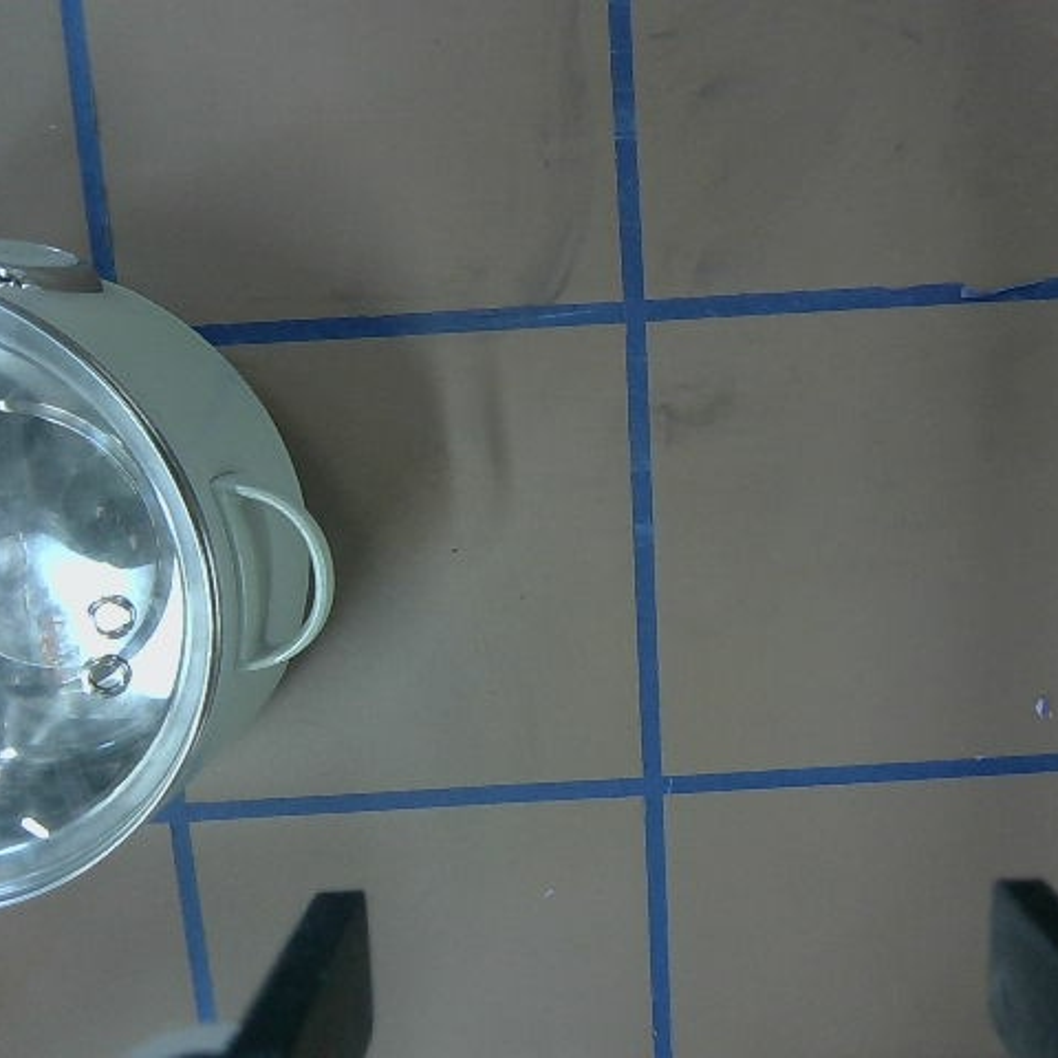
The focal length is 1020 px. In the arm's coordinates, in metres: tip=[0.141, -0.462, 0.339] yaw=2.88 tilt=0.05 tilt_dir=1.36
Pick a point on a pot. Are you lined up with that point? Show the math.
Pot: pixel (109, 556)
Spot straight below the gripper: (620, 547)
Offset right in the image: about -0.219 m
Offset up in the image: about 0.010 m
Image right, in the arm's axes = (cos(yaw), sin(yaw)) = (cos(2.88), sin(2.88)) = (-0.966, 0.259)
Image up, in the arm's axes = (-sin(yaw), cos(yaw)) = (-0.259, -0.966)
Move = offset right * image right + offset up * image up = -0.219 * (-0.966, 0.259) + 0.010 * (-0.259, -0.966) = (0.209, -0.066) m
Target = tip + move = (0.141, -0.462) + (0.209, -0.066) = (0.350, -0.528) m
Distance to move = sqrt(0.209^2 + (-0.066)^2) = 0.219 m
Lined up (within 0.02 m)? 0.219 >= 0.02, so no
